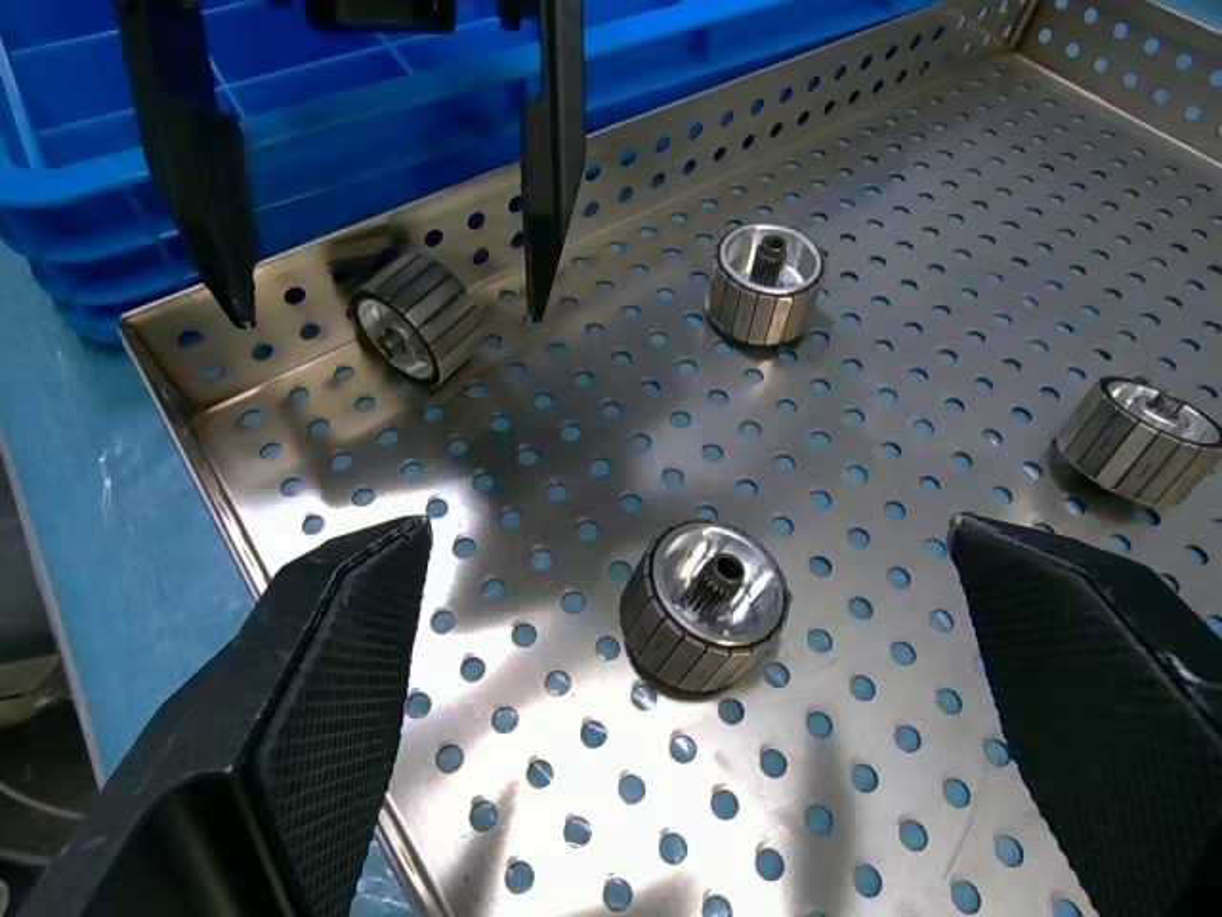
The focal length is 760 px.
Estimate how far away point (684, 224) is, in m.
0.275
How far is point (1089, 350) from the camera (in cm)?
24.9
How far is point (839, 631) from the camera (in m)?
0.189
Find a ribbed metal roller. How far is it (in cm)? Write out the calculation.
Pixel: (417, 316)
Edge pixels: (377, 275), (463, 361)
Apparent size = √((463 - 377)² + (361 - 275)²) = 122 px
Real size ≈ 3.4 cm
Distance from the camera = focal length · real size / apparent size = 760 · 3.4 / 122 = 21.2 cm
